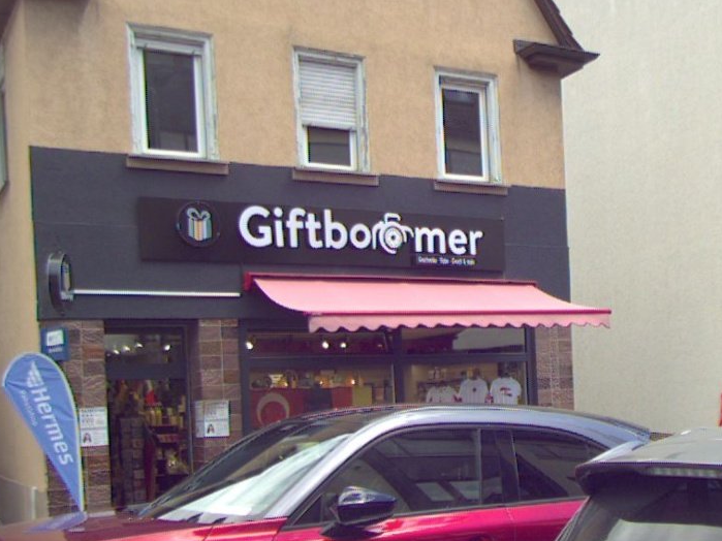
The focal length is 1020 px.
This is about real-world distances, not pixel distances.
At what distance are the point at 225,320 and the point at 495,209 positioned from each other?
4220mm

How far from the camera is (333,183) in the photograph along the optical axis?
1317 centimetres

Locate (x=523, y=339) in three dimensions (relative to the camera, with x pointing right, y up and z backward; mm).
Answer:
(2317, -940, -14375)

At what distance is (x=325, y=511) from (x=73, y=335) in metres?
8.29

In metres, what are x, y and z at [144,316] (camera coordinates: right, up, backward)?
(-2.57, -0.55, -12.48)

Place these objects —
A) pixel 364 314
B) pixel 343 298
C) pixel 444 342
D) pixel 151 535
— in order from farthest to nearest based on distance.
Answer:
pixel 444 342 → pixel 343 298 → pixel 364 314 → pixel 151 535

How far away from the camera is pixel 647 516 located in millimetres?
2514

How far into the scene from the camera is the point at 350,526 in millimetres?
3930

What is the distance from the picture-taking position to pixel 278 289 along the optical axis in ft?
39.4

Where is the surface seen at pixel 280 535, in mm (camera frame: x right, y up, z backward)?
(-300, -951, -3756)

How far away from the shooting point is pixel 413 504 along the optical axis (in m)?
4.13

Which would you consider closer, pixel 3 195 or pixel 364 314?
pixel 364 314

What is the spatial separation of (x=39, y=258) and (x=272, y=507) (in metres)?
7.92

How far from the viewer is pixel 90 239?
38.7 feet

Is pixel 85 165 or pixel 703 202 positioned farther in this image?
pixel 703 202

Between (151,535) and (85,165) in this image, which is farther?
(85,165)

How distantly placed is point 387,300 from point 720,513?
968 cm

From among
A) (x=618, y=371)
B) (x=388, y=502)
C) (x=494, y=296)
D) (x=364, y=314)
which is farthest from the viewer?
(x=618, y=371)

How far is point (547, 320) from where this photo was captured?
1450 cm

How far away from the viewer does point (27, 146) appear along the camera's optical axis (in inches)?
461

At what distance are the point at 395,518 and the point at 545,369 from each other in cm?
1063

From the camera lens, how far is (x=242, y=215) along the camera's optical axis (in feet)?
41.1

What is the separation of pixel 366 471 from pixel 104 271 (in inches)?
281
